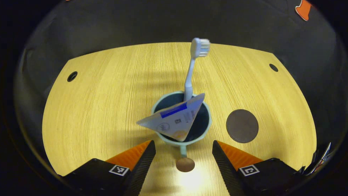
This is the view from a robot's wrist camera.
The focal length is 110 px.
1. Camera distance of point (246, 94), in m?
Depth: 0.318 m.
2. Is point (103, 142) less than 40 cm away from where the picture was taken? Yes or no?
yes
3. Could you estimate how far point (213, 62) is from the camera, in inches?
Maybe 15.0 in.
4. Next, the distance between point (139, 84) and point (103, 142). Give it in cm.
My estimate is 22.0 cm.
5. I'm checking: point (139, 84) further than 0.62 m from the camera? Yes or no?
no
